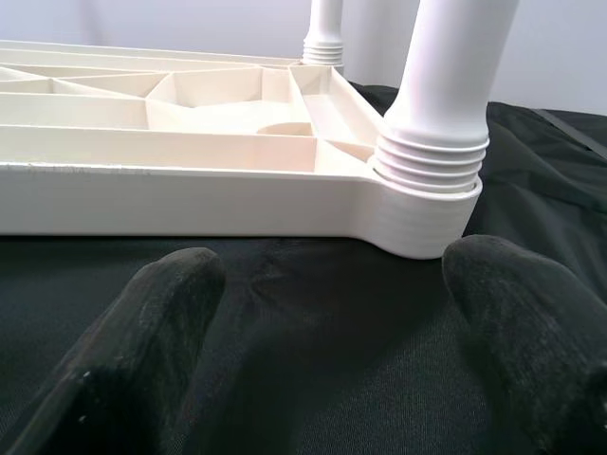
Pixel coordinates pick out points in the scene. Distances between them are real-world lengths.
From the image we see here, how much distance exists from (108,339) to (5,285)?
0.12 m

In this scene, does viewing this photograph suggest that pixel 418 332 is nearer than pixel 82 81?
Yes

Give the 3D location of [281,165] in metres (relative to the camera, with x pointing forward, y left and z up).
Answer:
(0.205, 0.013, 0.030)

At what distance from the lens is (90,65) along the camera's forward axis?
0.35 m

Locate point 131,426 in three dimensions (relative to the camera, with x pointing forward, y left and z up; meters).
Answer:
(0.060, 0.027, -0.032)

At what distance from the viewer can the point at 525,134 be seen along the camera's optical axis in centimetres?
37.1

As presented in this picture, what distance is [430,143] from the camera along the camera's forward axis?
0.489ft

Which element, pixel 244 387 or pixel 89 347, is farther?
pixel 244 387

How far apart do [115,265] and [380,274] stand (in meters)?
0.11

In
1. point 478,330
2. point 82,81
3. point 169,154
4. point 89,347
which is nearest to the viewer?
point 89,347

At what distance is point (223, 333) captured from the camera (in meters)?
0.13

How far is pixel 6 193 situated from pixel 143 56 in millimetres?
272

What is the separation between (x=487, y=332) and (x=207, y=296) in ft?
0.20

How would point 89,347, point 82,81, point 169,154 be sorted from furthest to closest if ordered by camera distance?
point 82,81
point 169,154
point 89,347

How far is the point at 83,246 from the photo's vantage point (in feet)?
0.54

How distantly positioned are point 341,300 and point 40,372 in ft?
0.33

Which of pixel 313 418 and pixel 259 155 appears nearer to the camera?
pixel 313 418

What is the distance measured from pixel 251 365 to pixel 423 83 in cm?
11.9

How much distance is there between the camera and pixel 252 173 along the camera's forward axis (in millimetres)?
156

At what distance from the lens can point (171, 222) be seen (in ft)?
0.55

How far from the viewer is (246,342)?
128 millimetres

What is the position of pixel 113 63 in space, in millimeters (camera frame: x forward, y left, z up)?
(350, 176, 145)

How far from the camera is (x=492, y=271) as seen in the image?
3.11 inches
